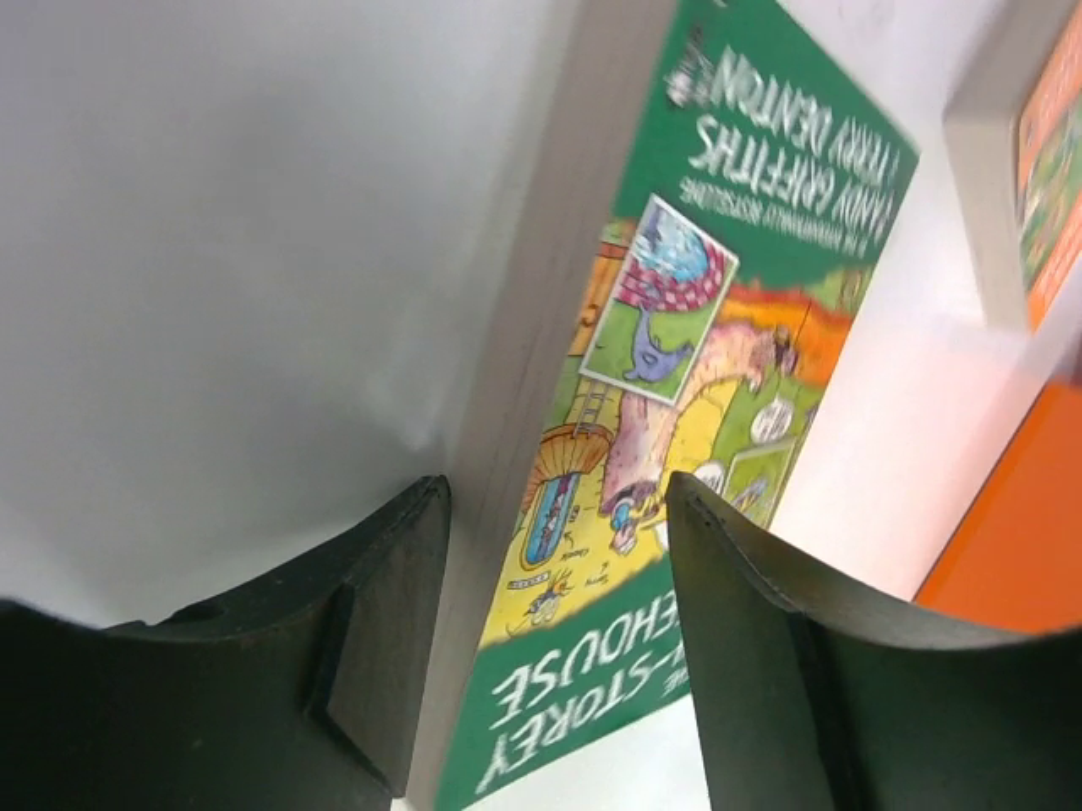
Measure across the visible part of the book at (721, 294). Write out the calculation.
Actual size ≈ 19.5 cm
Opposite edges: (559, 755), (812, 40)
Size in pixels = √((812 - 559)² + (755 - 40)²) = 758 px
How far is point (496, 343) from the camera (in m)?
0.138
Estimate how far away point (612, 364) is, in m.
0.138
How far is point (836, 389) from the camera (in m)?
0.277
